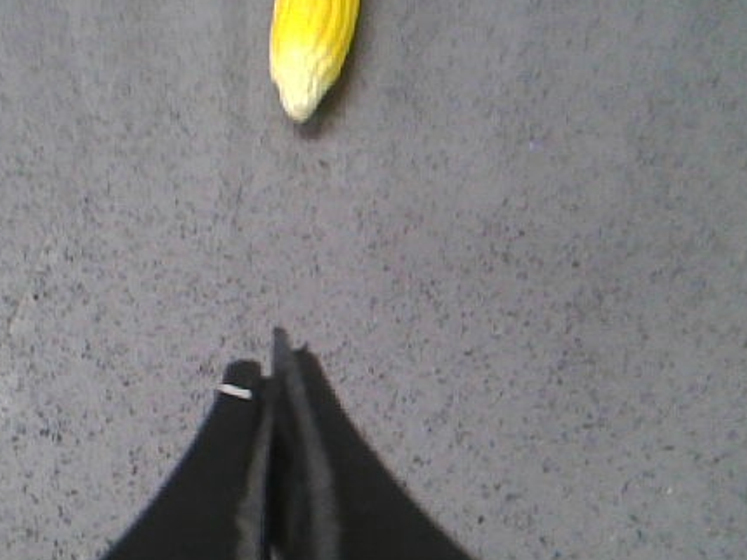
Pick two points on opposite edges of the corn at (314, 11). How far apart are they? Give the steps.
Actual size ≈ 4.3 cm
Edge pixels: (275, 7), (355, 17)
Apparent size = √((355 − 275)² + (17 − 7)²) = 81 px
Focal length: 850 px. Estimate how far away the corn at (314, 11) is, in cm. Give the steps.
Depth = focal length × actual size / apparent size = 850 × 4.3 / 81 = 45.1 cm
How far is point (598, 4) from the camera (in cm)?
53.0
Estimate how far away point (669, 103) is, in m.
0.457
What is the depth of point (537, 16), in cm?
52.1
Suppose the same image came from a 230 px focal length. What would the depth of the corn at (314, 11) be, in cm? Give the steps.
Depth = focal length × actual size / apparent size = 230 × 4.3 / 81 = 12.2 cm
